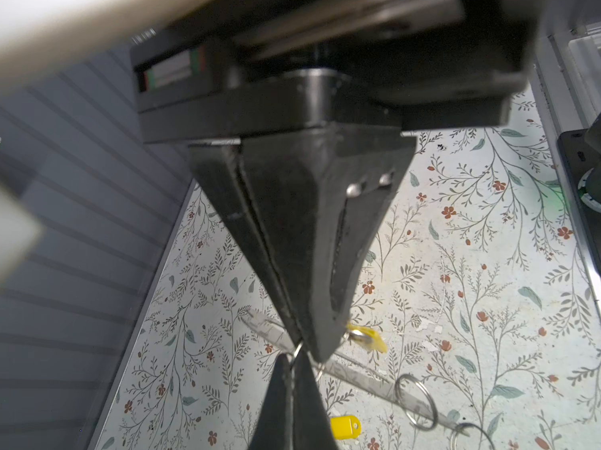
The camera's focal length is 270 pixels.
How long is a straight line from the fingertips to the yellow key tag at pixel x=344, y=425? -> 12.9 inches
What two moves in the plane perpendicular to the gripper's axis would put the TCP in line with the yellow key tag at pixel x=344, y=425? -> right by 2.8 inches / down by 11.5 inches
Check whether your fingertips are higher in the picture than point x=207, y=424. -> yes
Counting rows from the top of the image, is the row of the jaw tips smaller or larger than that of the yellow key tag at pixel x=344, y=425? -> smaller
